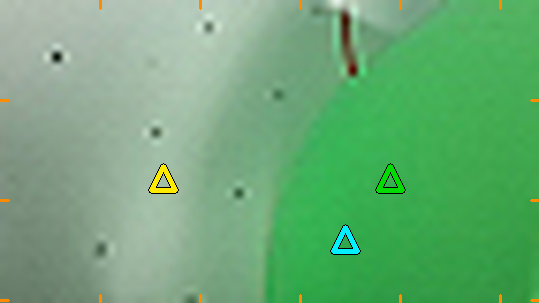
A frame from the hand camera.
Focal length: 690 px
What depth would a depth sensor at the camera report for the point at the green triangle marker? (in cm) 11.2
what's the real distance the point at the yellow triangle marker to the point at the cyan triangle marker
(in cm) 3.6
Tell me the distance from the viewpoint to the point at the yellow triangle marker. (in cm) 12.9
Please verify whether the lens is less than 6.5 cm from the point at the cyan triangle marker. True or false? false
